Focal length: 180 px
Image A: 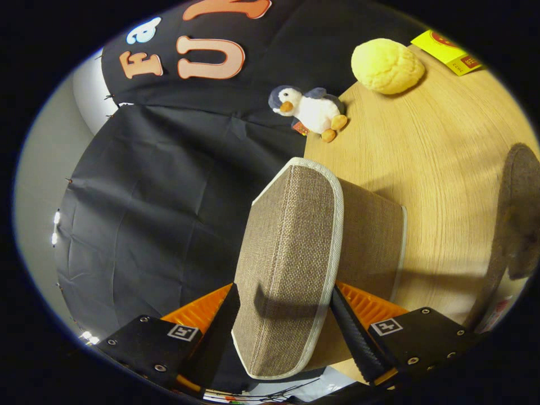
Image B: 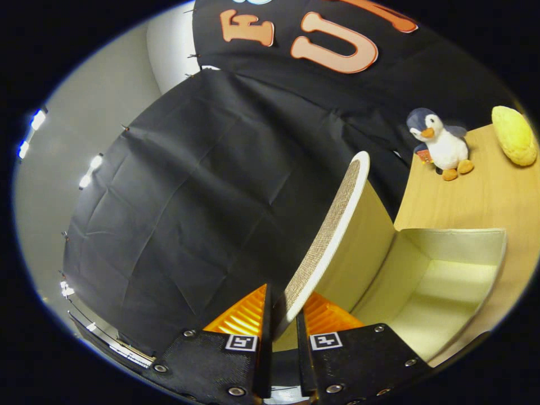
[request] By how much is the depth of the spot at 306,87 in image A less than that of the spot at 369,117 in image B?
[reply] 124 millimetres
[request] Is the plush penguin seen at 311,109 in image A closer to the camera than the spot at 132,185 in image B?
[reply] yes
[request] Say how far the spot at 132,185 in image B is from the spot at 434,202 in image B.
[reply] 1226 millimetres
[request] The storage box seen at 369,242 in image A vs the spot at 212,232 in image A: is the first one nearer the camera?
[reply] yes
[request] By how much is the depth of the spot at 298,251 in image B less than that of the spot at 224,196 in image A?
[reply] 136 millimetres
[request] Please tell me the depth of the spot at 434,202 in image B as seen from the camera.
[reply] 347 millimetres
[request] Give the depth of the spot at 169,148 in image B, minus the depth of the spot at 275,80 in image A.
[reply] 219 millimetres
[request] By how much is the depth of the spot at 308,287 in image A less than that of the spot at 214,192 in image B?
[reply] 703 millimetres
